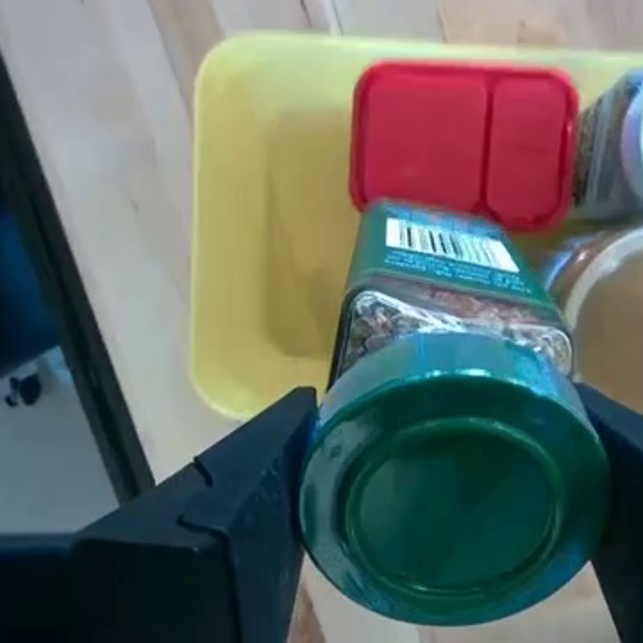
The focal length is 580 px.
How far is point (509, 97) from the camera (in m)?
0.167
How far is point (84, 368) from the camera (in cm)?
26.8
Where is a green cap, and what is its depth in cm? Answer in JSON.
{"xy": [456, 490], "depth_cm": 8.2}
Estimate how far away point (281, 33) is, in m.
0.245
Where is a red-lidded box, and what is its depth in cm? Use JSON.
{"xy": [463, 127], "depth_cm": 16.9}
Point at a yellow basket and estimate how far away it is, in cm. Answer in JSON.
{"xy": [274, 211], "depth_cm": 25.3}
